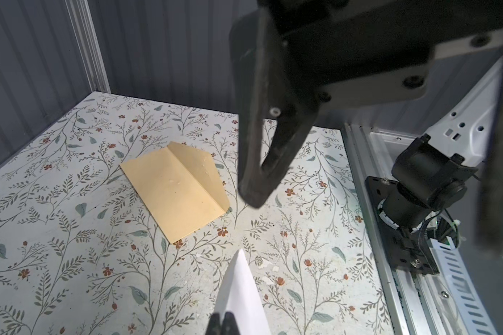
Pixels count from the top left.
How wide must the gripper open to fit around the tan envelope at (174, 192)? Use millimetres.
About 149 millimetres

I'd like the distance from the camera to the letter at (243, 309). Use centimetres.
About 11.2 centimetres

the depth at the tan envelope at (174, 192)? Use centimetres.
About 46.2 centimetres

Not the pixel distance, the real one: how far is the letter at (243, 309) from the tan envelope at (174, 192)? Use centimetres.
About 36.7 centimetres

